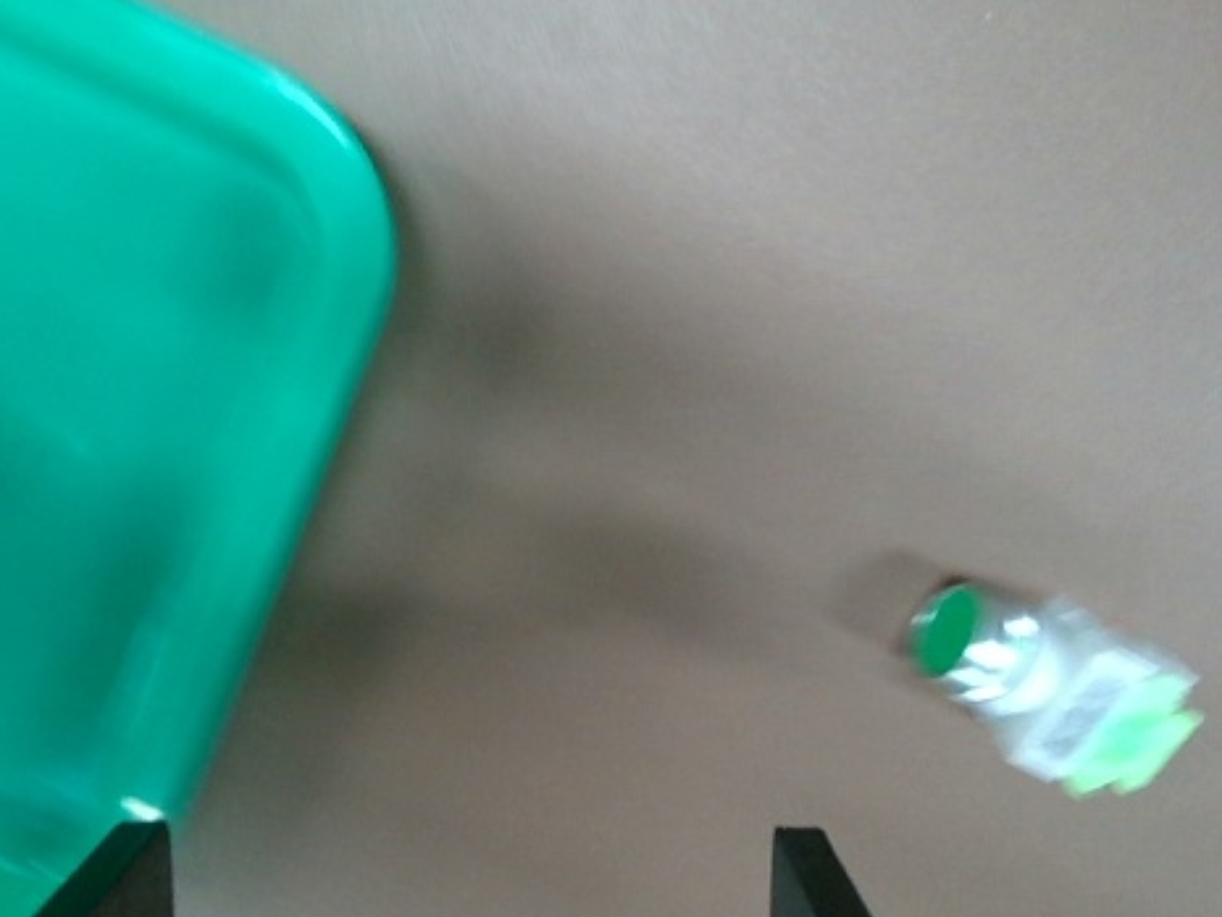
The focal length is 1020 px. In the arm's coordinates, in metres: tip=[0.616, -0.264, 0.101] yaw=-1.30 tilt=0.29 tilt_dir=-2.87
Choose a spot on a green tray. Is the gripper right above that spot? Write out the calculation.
Green tray: pixel (88, 348)
Where the gripper would land: (497, 541)
Error right in the image: about -0.099 m
Error up in the image: about 0.054 m
Image right, in the arm's axes = (cos(yaw), sin(yaw)) = (cos(-1.30), sin(-1.30)) = (0.267, -0.964)
Image up, in the arm's axes = (-sin(yaw), cos(yaw)) = (0.964, 0.267)
Move = error right * image right + error up * image up = -0.099 * (0.267, -0.964) + 0.054 * (0.964, 0.267) = (0.026, 0.110) m
Goal = tip + move = (0.616, -0.264) + (0.026, 0.110) = (0.642, -0.154) m
Length of the move = sqrt(0.026^2 + 0.110^2) = 0.113 m
Lined up (within 0.02 m)? 0.113 >= 0.02, so no
